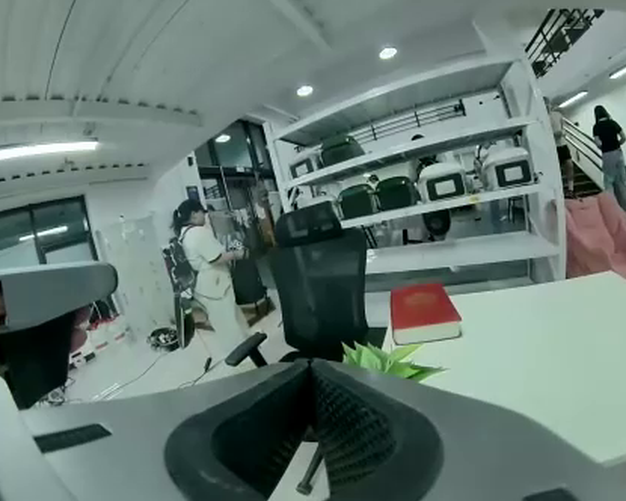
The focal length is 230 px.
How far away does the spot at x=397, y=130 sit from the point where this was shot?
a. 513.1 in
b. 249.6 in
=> b.
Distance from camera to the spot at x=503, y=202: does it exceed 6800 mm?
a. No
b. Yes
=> a.
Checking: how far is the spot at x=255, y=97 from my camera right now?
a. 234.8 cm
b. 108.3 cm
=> a.
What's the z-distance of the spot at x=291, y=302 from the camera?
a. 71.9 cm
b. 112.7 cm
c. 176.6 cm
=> b.
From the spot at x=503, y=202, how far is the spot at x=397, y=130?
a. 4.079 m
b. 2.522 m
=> a.
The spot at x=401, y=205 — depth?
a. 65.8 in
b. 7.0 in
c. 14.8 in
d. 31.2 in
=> a.
